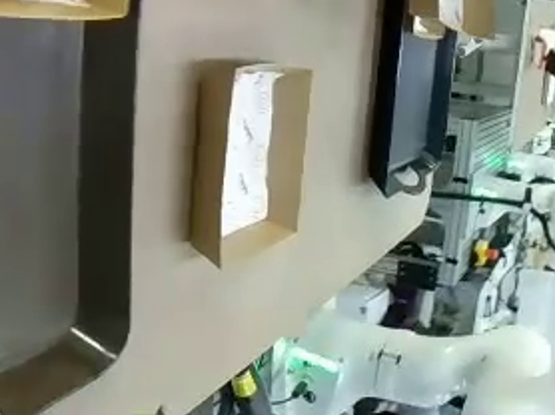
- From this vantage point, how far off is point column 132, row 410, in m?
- The camera is 0.486 m from point column 132, row 410.
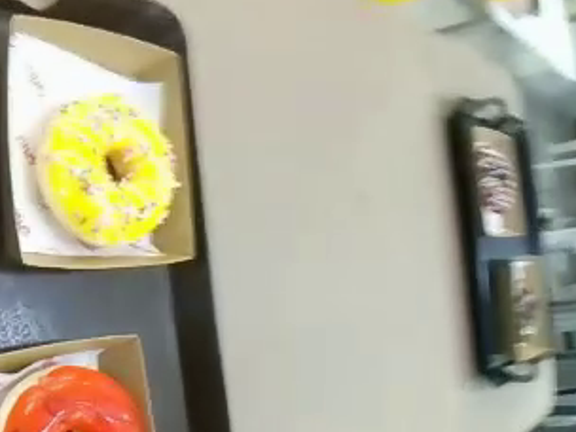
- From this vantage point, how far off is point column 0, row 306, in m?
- The camera is 0.364 m from point column 0, row 306.
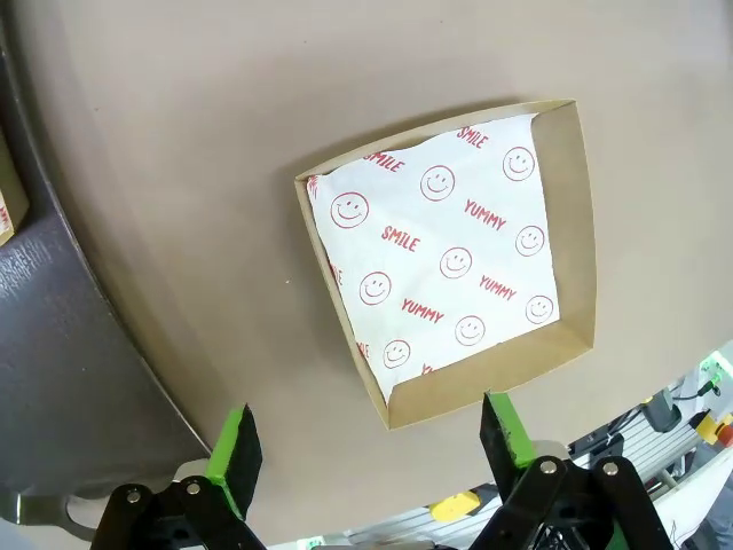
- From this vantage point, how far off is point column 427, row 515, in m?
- The camera is 0.497 m from point column 427, row 515.
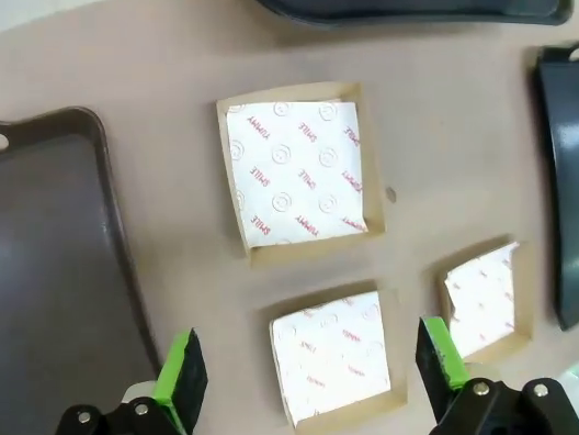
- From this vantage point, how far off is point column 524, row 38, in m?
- The camera is 0.410 m from point column 524, row 38.
